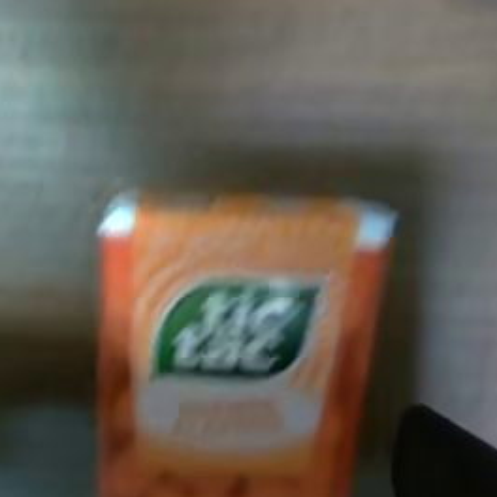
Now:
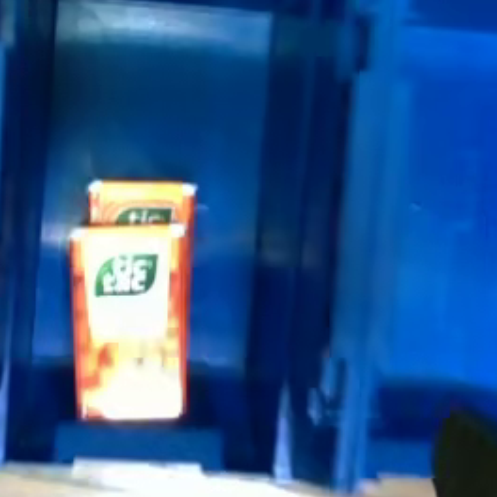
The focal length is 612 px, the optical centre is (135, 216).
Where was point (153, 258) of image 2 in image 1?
moved
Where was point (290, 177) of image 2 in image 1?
out of view
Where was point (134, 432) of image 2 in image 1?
out of view
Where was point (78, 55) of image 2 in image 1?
out of view
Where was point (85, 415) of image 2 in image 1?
out of view
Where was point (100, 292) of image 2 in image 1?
moved
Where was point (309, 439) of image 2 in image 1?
out of view
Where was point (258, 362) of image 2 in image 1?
out of view
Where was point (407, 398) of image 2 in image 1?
out of view
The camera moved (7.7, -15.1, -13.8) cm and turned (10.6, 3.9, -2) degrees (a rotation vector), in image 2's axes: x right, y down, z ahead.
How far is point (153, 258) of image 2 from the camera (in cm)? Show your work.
Same point in image 1: it moved, so can't triangulate
Estimated depth: about 19.4 cm
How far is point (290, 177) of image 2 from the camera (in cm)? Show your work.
Same point in image 1: out of view, so can't triangulate
Estimated depth: about 18.9 cm
